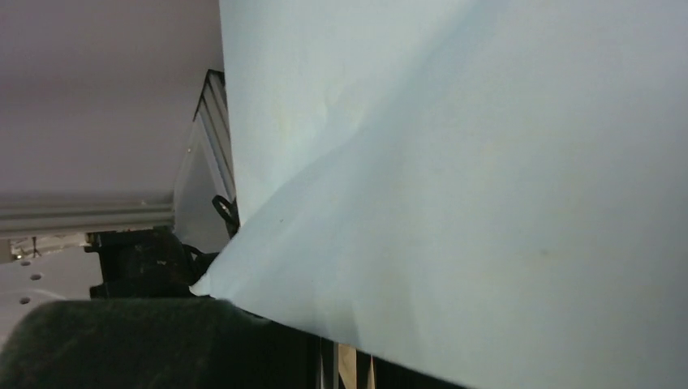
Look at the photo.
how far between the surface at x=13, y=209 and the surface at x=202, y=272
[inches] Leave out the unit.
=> 16.7
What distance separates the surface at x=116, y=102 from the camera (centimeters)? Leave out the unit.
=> 45.8
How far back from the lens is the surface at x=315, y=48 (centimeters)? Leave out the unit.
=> 13.0
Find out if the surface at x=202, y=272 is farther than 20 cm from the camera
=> yes
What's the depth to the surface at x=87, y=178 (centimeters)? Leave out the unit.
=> 53.4
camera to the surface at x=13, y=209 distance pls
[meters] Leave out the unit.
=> 0.517
